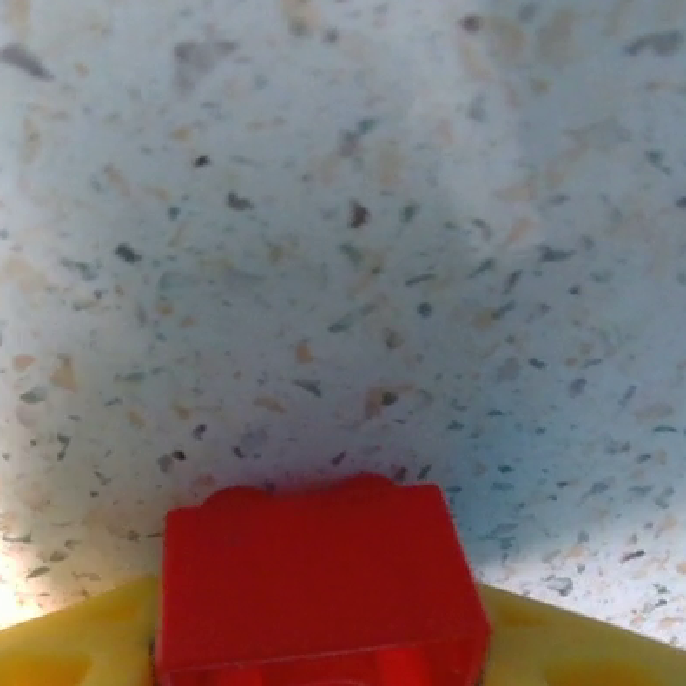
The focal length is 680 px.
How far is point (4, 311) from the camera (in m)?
0.063
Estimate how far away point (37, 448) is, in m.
0.073
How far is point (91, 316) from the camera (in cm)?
6.5
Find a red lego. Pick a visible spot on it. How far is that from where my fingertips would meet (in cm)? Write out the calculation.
Where the fingertips would meet: at (316, 613), depth ≈ 9.3 cm
Red lego: at (325, 636), depth ≈ 6.7 cm
Ahead = object depth − fingertip depth = 6.7 − 9.3 = -2.6 cm
Right of the fingertips ≈ 0.1 cm
Down from the fingertips ≈ -0.7 cm
Distance = √(ahead² + right² + down²) = √((-2.6)² + 0.1² + (-0.7)²) = 2.7 cm
